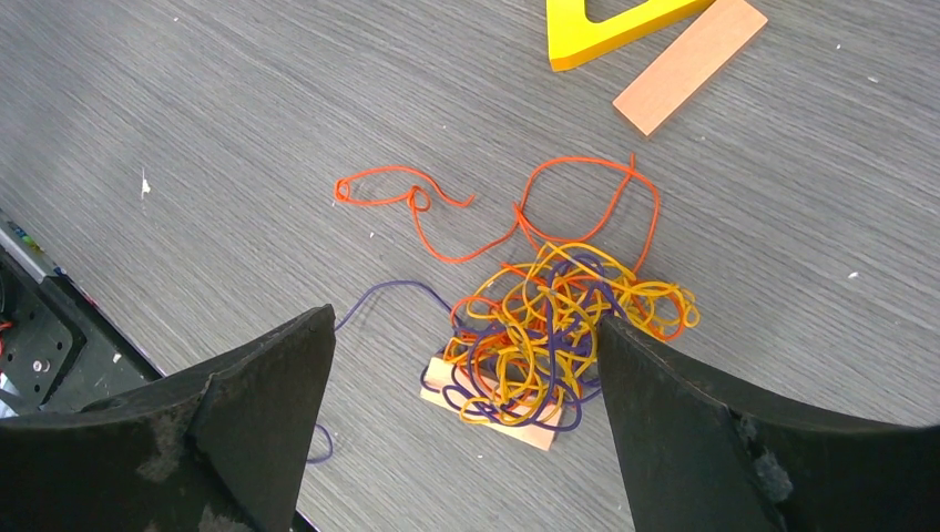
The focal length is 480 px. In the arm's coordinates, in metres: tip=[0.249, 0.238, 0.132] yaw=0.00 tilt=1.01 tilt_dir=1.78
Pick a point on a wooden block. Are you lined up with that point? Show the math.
Wooden block: pixel (729, 24)
Where the gripper would land if lowered vertically: (530, 319)
Gap right in the image: about 0.099 m
Gap up in the image: about 0.141 m
Image right, in the arm's axes = (cos(yaw), sin(yaw)) = (cos(0.00), sin(0.00)) = (1.000, 0.000)
Image up, in the arm's axes = (-sin(yaw), cos(yaw)) = (0.000, 1.000)
Move = gap right * image right + gap up * image up = 0.099 * (1.000, 0.000) + 0.141 * (0.000, 1.000) = (0.099, 0.141) m
Goal = tip + move = (0.249, 0.238) + (0.099, 0.141) = (0.348, 0.379) m
Length of the move = sqrt(0.099^2 + 0.141^2) = 0.172 m
Lined up (within 0.02 m)? 0.172 >= 0.02, so no
